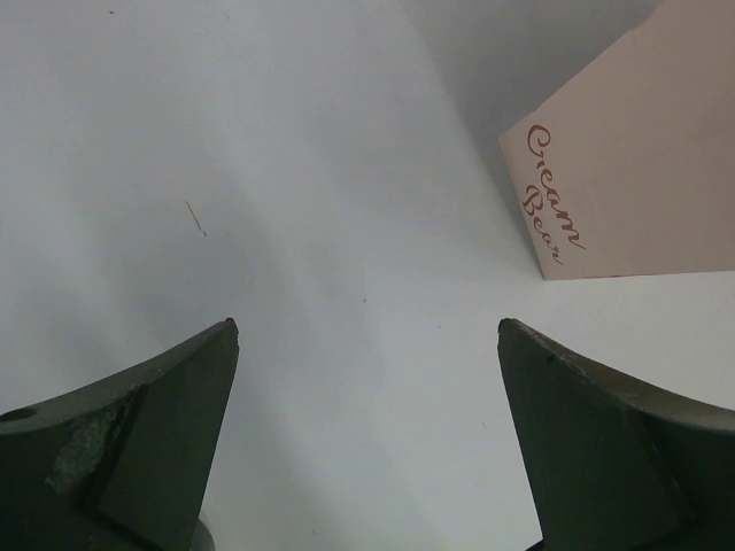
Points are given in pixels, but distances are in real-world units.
The spot at (x=75, y=127) and the spot at (x=349, y=36) sit about 7.6 in from each other.
In this image, the depth of the spot at (x=703, y=171) is roughly 6.4 in.
The spot at (x=109, y=105) lies at roughly 11.4 in from the camera.
